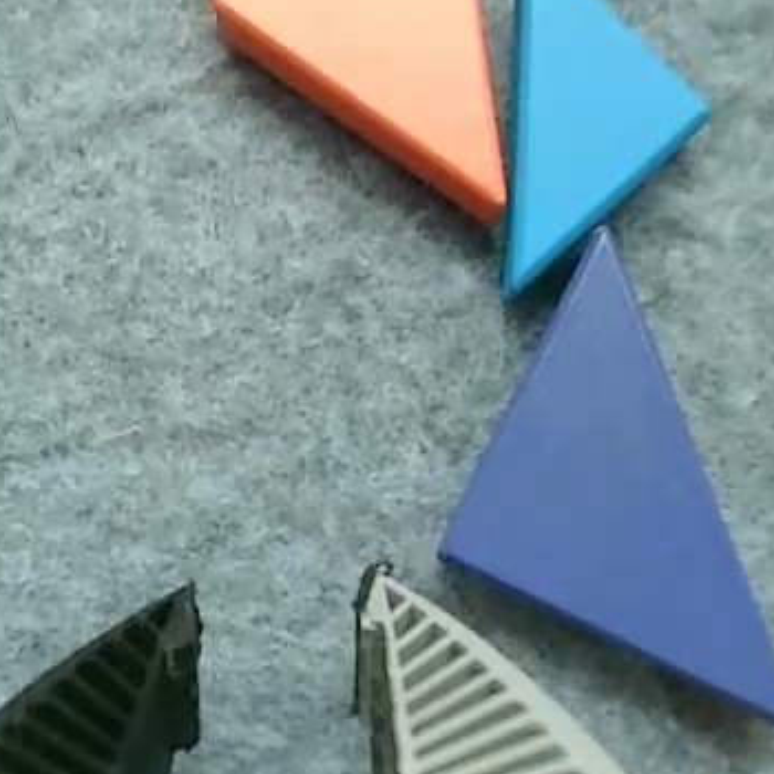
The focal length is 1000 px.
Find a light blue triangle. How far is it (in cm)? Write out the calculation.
Pixel: (602, 111)
Opposite edges: (514, 120), (698, 128)
Size in the image = sqrt((698 - 514)^2 + (128 - 120)^2) = 184 px
Real size: about 2.3 cm
Depth = focal length * real size / size in the image = 1000 * 2.3 / 184 = 12.5 cm
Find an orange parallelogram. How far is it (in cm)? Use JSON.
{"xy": [368, 23], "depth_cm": 13.3}
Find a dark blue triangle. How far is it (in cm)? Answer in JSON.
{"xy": [589, 514], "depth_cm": 12.4}
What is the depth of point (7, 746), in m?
0.10
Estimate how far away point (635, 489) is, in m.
0.12
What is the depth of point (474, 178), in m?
0.13
